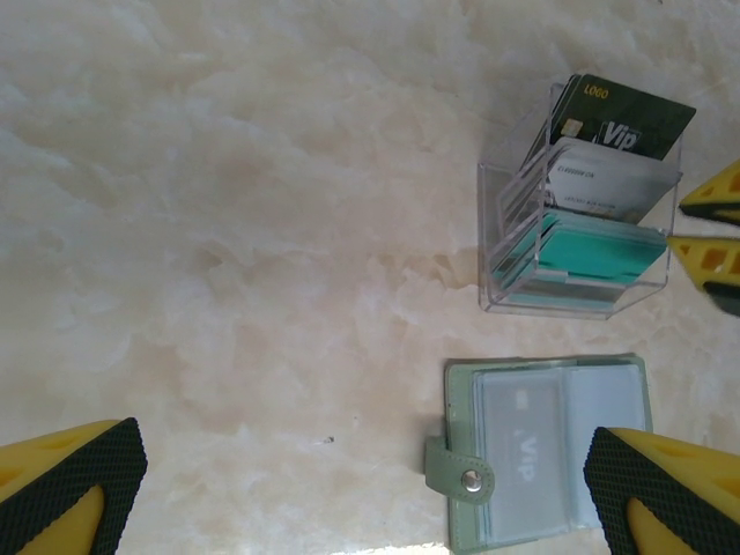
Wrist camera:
Q1. distance camera the spot at (730, 446)
Answer in mm. Just the number.
A1. 341

Q2. How far away does the open card holder seen at (544, 452) sit from the point where this was shot, in mm? Just the number.
A2. 271

Q3. I want to know how far the desk seen at (232, 231) is from the camera. Answer in mm. Just the number.
A3. 231

